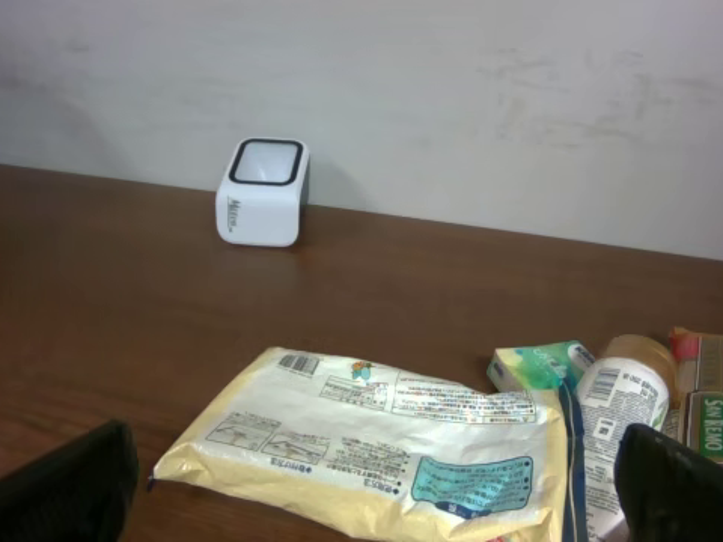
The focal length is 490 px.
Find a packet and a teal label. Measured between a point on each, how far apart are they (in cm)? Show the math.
Packet: at (399, 456), depth ≈ 25.9 cm
Teal label: at (470, 490), depth ≈ 23.7 cm
Gap in the image plane ≈ 3.4 cm
Depth gap = 25.9 - 23.7 = 2.2 cm
Distance = sqrt(gap in the image plane^2 + depth gap^2) = sqrt(3.4^2 + 2.2^2) = 4.0 cm
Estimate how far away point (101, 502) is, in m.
0.083
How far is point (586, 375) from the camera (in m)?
0.305
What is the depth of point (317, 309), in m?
0.446
